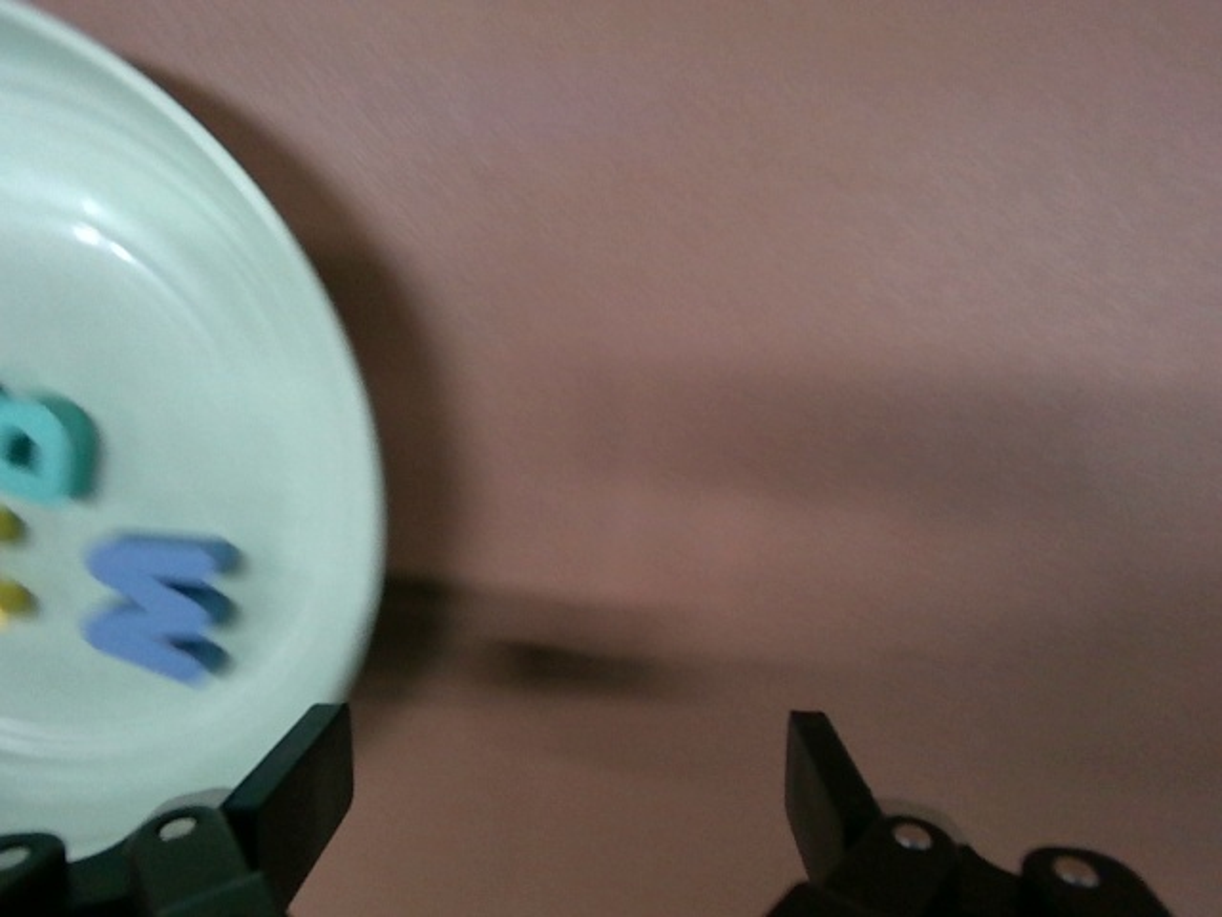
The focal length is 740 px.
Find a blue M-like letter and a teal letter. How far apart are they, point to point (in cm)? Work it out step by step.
Blue M-like letter: pixel (161, 606), depth ~ 18.1 cm
Teal letter: pixel (44, 446), depth ~ 17.2 cm
Gap across the image ~ 4.5 cm
Depth gap = 18.1 - 17.2 = 0.9 cm
Total distance = sqrt(gap across the image**2 + depth gap**2) = sqrt(4.5**2 + 0.9**2) = 4.6 cm
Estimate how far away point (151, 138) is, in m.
0.156
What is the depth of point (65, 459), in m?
0.173
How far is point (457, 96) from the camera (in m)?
0.163
